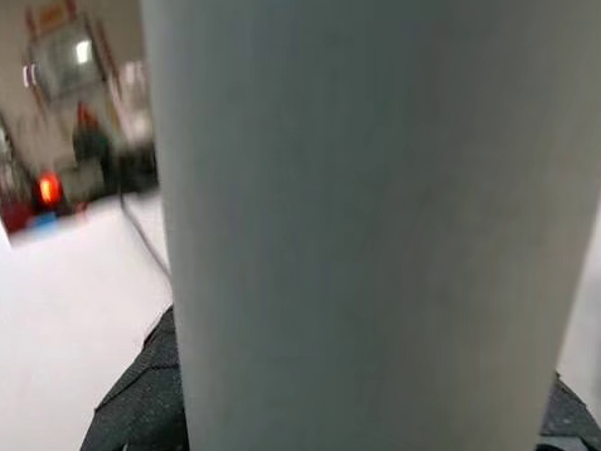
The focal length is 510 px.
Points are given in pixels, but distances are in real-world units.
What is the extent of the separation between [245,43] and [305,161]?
1.8 cm

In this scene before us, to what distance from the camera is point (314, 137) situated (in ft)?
0.230

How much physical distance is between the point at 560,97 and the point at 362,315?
3.9 centimetres

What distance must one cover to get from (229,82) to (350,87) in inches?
0.65

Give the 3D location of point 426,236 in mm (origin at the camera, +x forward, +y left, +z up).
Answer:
(73, -18, -2)

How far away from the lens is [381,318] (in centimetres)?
7.5

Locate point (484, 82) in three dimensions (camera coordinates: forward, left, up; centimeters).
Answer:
(6.5, -2.3, 1.8)

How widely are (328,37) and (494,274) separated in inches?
1.55

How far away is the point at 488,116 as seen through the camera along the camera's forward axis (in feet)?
0.220

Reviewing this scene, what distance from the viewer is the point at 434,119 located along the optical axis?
0.068 m

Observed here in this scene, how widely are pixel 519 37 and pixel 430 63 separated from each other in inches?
0.43

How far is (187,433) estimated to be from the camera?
64mm

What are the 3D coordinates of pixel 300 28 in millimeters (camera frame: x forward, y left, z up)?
(64, 0, 25)

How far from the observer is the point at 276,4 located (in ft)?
0.210

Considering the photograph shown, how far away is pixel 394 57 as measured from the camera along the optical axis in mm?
64

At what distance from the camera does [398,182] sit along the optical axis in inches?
2.79

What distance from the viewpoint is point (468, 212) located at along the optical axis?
0.236 feet

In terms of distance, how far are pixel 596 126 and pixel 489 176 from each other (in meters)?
0.015
